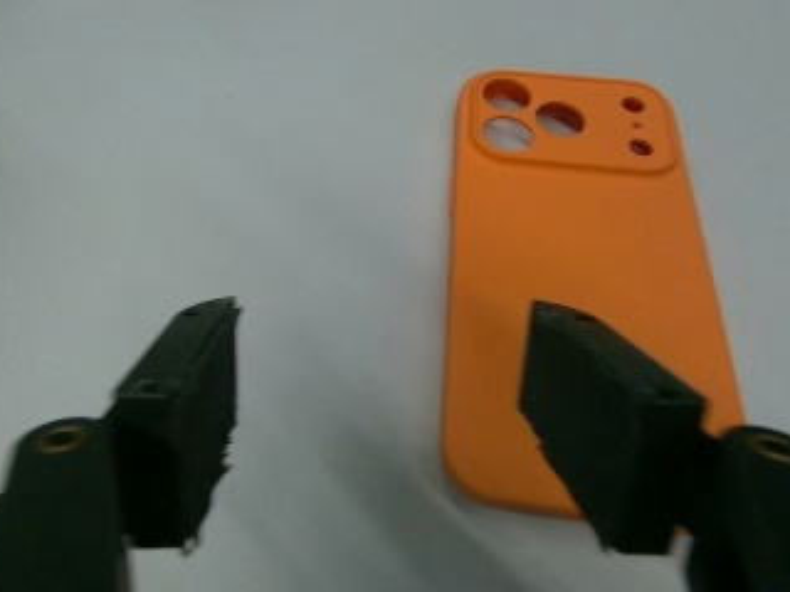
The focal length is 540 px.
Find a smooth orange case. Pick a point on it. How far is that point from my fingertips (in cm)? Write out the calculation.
Where the fingertips would meet: at (370, 327), depth ≈ 11.2 cm
Smooth orange case: at (576, 235), depth ≈ 16.1 cm
Forward = object depth - fingertip depth = 16.1 - 11.2 = 4.9 cm
Right of the fingertips ≈ 6.6 cm
Down from the fingertips ≈ -2.5 cm
Straight-line distance = sqrt(forward^2 + right^2 + down^2) = sqrt(4.9^2 + 6.6^2 + (-2.5)^2) = 8.6 cm
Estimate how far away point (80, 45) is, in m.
0.234
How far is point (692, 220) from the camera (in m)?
0.163
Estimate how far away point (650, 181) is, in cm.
17.0
